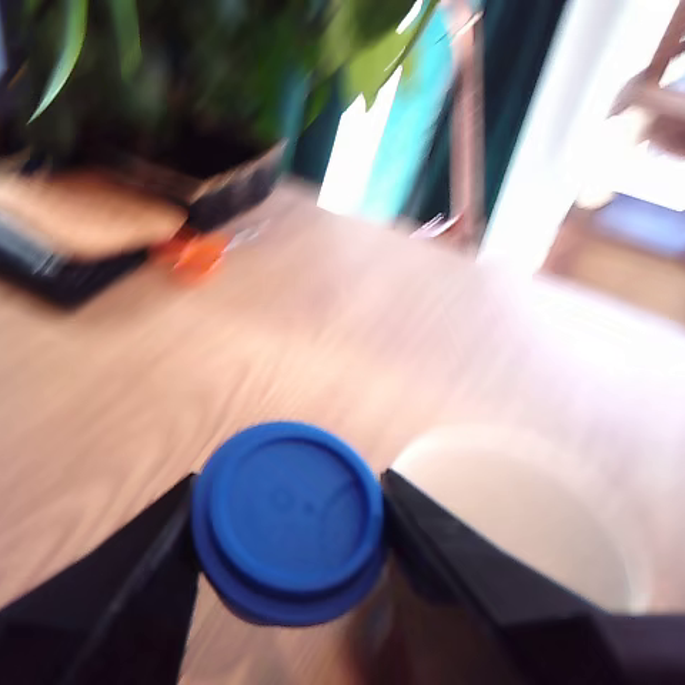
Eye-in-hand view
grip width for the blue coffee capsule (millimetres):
31
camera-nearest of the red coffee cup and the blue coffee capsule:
blue coffee capsule
